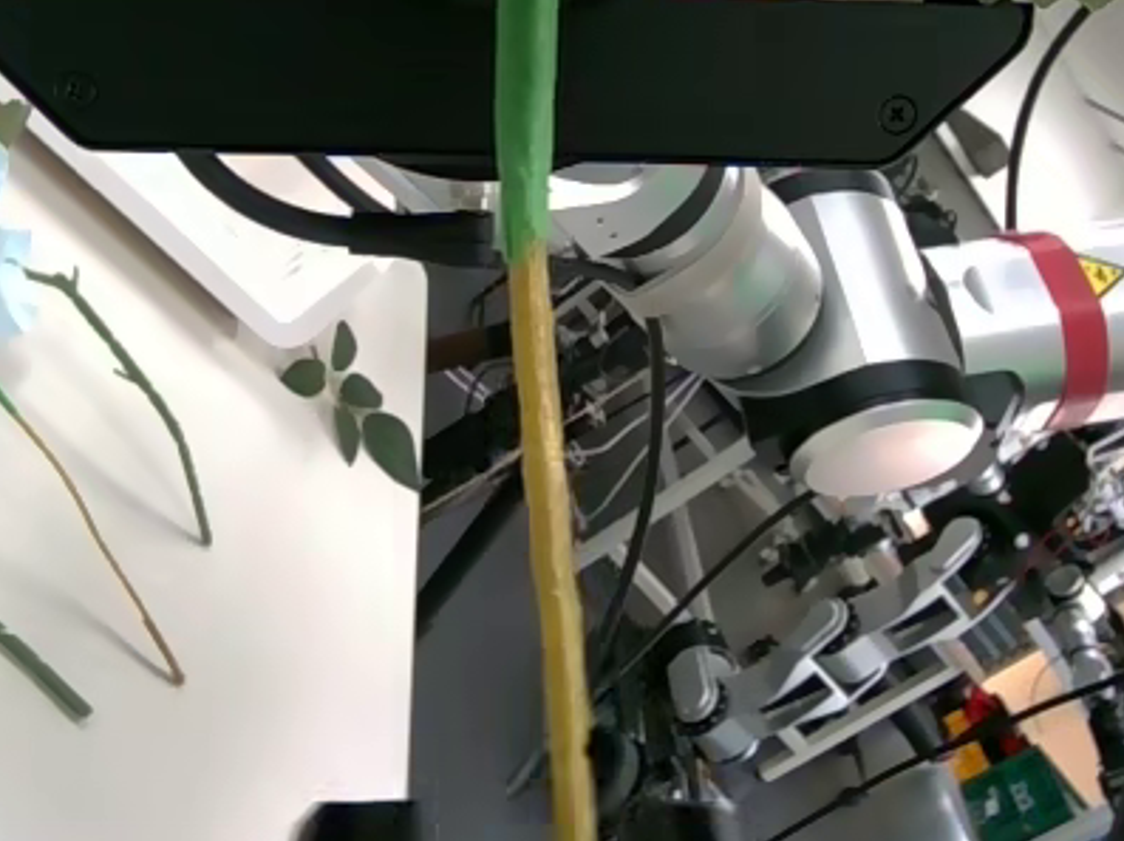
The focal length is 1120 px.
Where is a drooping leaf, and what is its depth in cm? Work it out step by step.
Position in the image: (386, 440)
Edges: (365, 418), (417, 470)
Size in the image = √((417 − 365)² + (470 − 418)²) = 74 px
True size ≈ 6.0 cm
Distance = focal length × true size / size in the image = 1120 × 6.0 / 74 = 90.8 cm
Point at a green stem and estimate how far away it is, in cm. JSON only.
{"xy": [69, 698], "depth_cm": 47.2}
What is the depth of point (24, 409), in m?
0.56
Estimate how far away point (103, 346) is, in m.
0.65
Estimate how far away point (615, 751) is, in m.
2.24
